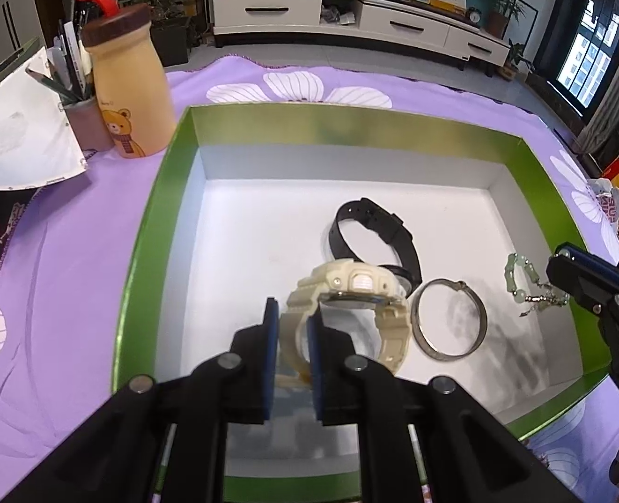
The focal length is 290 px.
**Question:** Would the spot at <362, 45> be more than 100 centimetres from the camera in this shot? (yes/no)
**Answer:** Yes.

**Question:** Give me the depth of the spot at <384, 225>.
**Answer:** 19.9 centimetres.

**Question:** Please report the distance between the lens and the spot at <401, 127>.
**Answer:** 18.5 centimetres.

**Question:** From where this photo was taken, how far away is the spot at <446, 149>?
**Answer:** 20.4 centimetres.

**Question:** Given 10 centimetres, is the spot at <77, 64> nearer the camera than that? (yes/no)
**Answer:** No.

